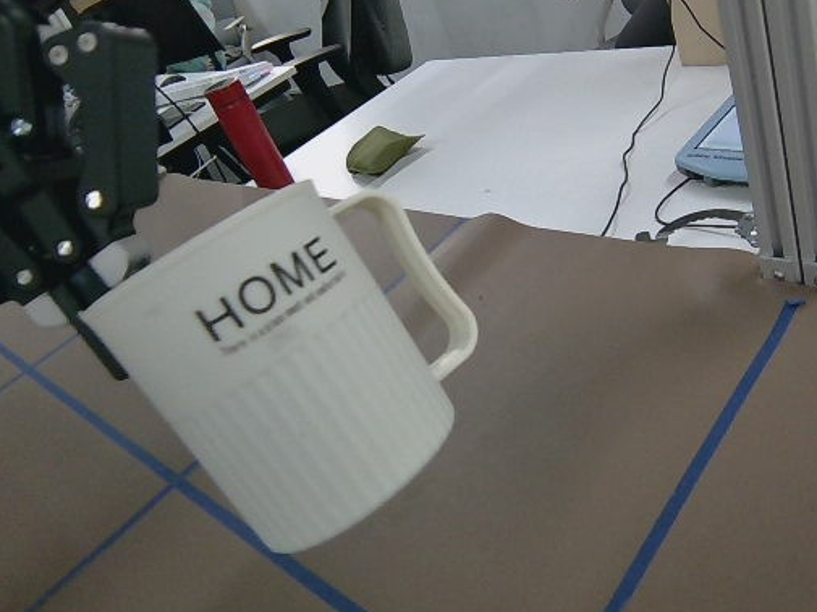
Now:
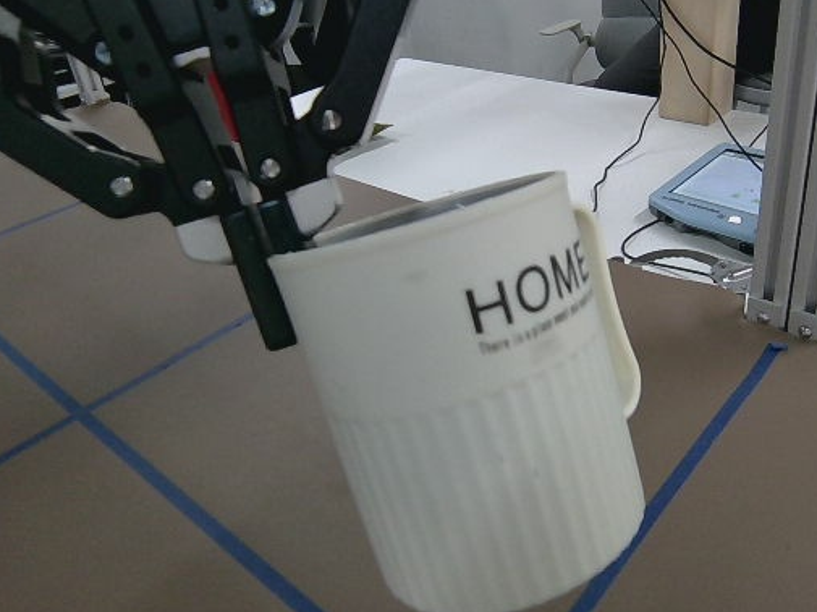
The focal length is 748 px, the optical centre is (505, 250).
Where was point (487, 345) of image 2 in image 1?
moved
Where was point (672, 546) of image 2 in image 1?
[701, 523]
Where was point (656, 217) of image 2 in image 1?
[686, 176]
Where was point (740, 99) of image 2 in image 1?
hidden
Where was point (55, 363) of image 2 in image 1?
[151, 438]
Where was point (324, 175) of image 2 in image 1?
moved
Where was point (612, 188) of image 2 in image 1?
[641, 154]
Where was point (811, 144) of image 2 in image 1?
[779, 104]
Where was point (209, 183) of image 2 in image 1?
moved
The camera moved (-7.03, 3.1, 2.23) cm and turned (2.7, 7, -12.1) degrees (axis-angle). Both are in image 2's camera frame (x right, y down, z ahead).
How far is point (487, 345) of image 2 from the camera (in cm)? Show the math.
In image 1: it moved, so can't triangulate
Estimated depth ≈ 19.3 cm
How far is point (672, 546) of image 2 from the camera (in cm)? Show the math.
In image 1: (701, 523)
Lens distortion: small
Without the rotation = (701, 523) rotated by (-2.7, -7, 12.1) degrees = (545, 583)
Disparity in x = 545 − 672 = -127 px
Pixels from centre = 545 − 505 = 40 px
Depth = (focal length × move right − pixels from centre × move ahead) ÷ disparity = (748 × (-7.03) − 40 × 2.23) ÷ (-127) = (-5258.44 − 89.2) ÷ (-127) = -5347.64 ÷ (-127) = 42.1 cm
